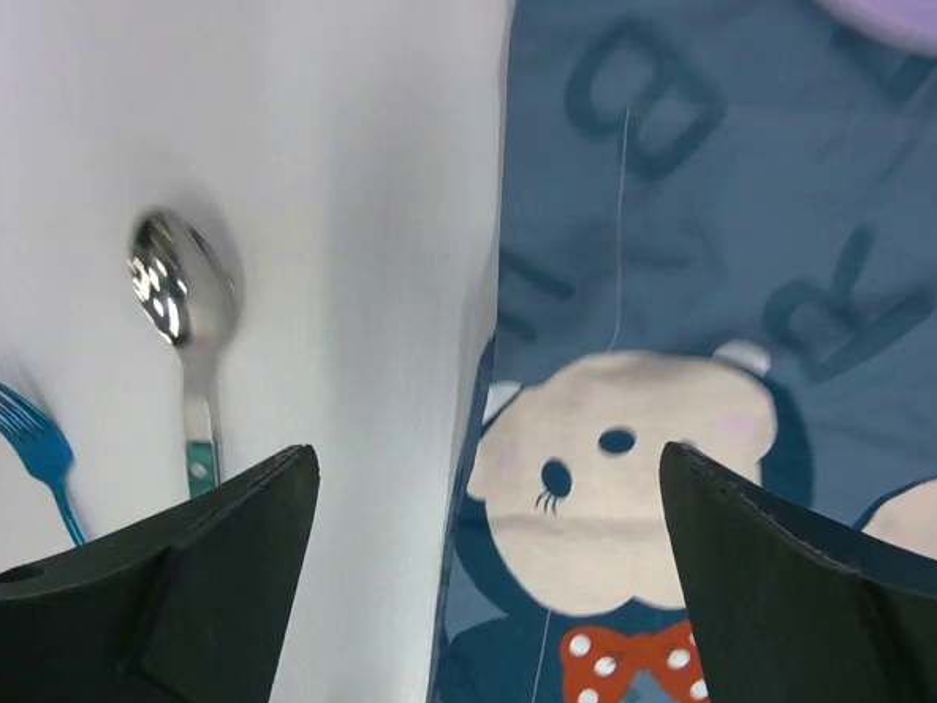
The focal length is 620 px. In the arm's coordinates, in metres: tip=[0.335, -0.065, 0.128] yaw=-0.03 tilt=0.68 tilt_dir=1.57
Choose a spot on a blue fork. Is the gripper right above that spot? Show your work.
Blue fork: at (32, 436)
Spot straight below the gripper: (495, 375)
Gap right in the image ≈ -0.212 m
Gap up in the image ≈ -0.029 m
Image right, in the arm's axes = (cos(yaw), sin(yaw)) = (cos(-0.03), sin(-0.03)) = (1.000, -0.030)
Image up, in the arm's axes = (-sin(yaw), cos(yaw)) = (0.030, 1.000)
Move = gap right × image right + gap up × image up = -0.212 × (1.000, -0.030) + (-0.029) × (0.030, 1.000) = (-0.213, -0.023) m
New position = tip + move = (0.335, -0.065) + (-0.213, -0.023) = (0.122, -0.088) m
Length of the move = √((-0.213)² + (-0.023)²) = 0.214 m
Lined up (within 0.02 m)? 0.214 ≥ 0.02, so no
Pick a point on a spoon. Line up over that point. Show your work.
Spoon: at (182, 303)
Spot straight below the gripper: (495, 375)
Gap right in the image ≈ -0.127 m
Gap up in the image ≈ 0.031 m
Image right, in the arm's axes = (cos(yaw), sin(yaw)) = (cos(-0.03), sin(-0.03)) = (1.000, -0.030)
Image up, in the arm's axes = (-sin(yaw), cos(yaw)) = (0.030, 1.000)
Move = gap right × image right + gap up × image up = -0.127 × (1.000, -0.030) + 0.031 × (0.030, 1.000) = (-0.126, 0.035) m
New position = tip + move = (0.335, -0.065) + (-0.126, 0.035) = (0.209, -0.030) m
Length of the move = √((-0.126)² + 0.035²) = 0.131 m
Lined up already (within 0.02 m)? 0.131 ≥ 0.02, so no
